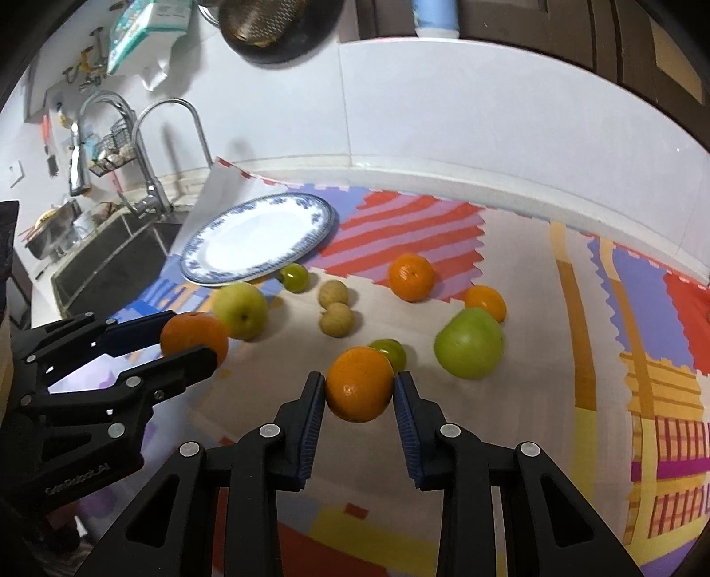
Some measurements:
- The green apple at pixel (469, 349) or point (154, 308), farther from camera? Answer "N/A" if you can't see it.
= point (154, 308)
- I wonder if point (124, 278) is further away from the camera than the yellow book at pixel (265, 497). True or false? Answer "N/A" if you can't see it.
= N/A
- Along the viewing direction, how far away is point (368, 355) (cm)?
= 11.9
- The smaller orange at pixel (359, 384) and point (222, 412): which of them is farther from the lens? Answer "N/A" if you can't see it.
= point (222, 412)
